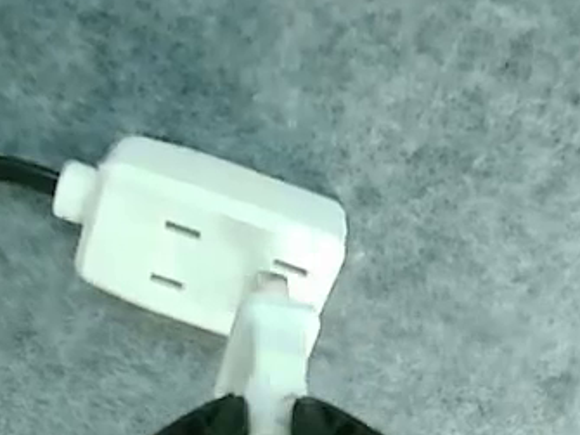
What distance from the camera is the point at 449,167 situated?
0.517ft

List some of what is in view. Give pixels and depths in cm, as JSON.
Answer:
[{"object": "white socket block", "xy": [193, 229], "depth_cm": 14.8}, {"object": "white plug", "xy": [274, 345], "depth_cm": 13.4}]

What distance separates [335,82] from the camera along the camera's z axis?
0.153 m

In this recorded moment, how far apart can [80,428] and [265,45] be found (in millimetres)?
103

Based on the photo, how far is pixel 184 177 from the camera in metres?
0.148

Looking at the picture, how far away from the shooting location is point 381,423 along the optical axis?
0.609 ft

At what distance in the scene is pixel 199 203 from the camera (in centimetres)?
14.7

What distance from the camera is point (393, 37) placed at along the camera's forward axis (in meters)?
0.148

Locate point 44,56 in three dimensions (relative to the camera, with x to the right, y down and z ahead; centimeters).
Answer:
(-4.6, -3.0, 15.4)

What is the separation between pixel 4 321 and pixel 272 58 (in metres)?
0.085

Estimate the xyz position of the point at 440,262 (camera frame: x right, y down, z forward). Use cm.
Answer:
(3.2, 1.0, 16.6)

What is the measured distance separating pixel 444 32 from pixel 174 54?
5.1 centimetres

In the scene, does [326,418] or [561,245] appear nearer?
[326,418]

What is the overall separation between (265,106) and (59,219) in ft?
0.165

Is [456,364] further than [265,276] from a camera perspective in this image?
Yes

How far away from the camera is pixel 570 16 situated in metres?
0.145

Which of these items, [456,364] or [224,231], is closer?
[224,231]

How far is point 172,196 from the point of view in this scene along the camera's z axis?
0.147 metres
